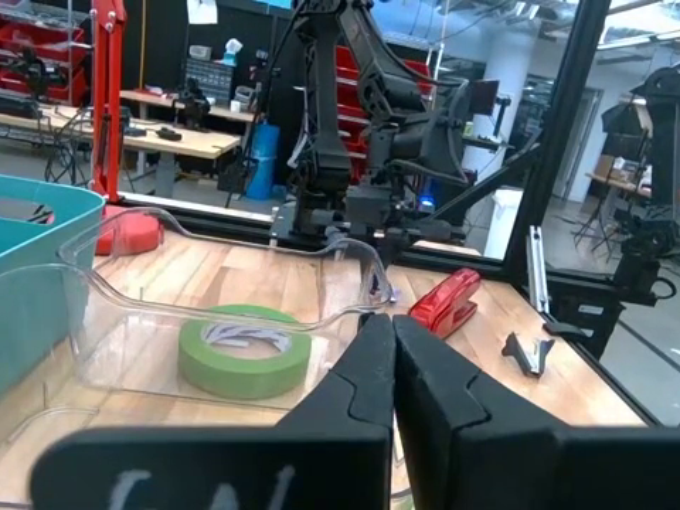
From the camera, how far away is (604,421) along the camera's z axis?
0.435 meters

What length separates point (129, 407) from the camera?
34.4 centimetres

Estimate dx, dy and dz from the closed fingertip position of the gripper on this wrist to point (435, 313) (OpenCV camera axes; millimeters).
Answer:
(92, 45, 394)

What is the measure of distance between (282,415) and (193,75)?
191.55 inches

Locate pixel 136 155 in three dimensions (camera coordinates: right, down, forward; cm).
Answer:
(-98.4, -48.3, 224.3)

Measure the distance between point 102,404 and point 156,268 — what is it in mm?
278

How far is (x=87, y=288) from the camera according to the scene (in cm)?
40.3

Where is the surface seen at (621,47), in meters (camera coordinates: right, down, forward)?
(2.838, -2.095, 4.530)

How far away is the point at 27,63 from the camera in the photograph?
8.231 feet

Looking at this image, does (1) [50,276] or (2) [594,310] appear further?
(2) [594,310]

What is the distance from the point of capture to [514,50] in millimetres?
4305

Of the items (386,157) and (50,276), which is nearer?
(50,276)

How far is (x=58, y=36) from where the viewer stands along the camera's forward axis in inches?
176.03

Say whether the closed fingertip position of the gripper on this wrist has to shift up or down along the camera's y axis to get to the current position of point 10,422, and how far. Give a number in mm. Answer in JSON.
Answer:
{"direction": "down", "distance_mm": 92}

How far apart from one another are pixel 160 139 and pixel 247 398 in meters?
1.916

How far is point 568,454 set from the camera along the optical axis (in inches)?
1.37

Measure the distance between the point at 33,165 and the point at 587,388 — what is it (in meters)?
3.955

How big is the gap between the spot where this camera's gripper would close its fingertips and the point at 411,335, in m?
0.018

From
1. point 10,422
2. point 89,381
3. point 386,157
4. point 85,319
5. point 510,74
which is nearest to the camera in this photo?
point 10,422

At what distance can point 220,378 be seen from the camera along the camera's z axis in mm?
369

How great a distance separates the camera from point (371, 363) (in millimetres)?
78

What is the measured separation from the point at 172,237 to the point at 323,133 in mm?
284

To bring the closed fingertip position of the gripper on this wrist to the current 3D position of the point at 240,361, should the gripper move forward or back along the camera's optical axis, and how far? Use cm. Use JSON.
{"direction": "forward", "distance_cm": 26.9}

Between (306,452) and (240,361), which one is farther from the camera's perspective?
(240,361)

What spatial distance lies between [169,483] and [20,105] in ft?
8.251

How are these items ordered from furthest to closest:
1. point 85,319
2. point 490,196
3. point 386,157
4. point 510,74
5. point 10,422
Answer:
point 510,74, point 490,196, point 386,157, point 85,319, point 10,422

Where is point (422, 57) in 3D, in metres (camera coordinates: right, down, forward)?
(0.804, -1.914, 4.428)
